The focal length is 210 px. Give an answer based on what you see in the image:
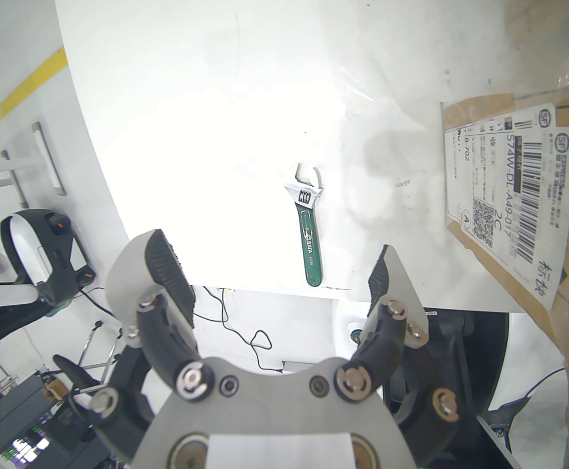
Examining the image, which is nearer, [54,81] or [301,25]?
[301,25]

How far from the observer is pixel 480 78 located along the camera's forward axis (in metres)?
0.156

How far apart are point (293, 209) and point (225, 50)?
184 mm

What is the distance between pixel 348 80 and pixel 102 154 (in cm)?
36.9

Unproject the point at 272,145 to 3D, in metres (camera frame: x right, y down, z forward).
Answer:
(-0.004, -0.102, 0.236)

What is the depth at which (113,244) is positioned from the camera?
4.654ft

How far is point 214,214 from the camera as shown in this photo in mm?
296

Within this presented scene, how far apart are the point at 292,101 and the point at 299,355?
1.297 m

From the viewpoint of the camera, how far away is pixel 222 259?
0.321 metres

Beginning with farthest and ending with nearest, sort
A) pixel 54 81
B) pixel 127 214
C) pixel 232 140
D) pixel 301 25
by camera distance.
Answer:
pixel 54 81 → pixel 127 214 → pixel 232 140 → pixel 301 25

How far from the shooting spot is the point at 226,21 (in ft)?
0.662

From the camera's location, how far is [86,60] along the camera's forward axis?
0.889 ft

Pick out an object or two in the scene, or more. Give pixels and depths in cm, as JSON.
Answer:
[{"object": "worktop", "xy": [200, 133], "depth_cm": 25.9}]

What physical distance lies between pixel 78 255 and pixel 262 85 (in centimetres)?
201.5

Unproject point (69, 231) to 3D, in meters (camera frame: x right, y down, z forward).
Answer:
(-1.512, -0.032, 1.466)

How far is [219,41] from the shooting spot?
21.1 cm

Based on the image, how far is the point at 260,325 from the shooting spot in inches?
47.61
